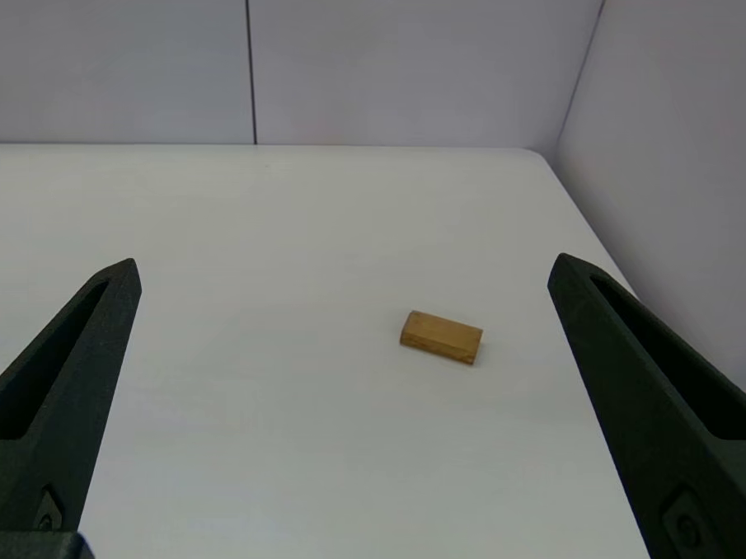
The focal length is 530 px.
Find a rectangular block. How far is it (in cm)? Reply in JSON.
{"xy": [441, 336], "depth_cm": 41.5}
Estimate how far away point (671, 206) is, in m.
0.460
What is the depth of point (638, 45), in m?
0.514
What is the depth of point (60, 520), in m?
0.081
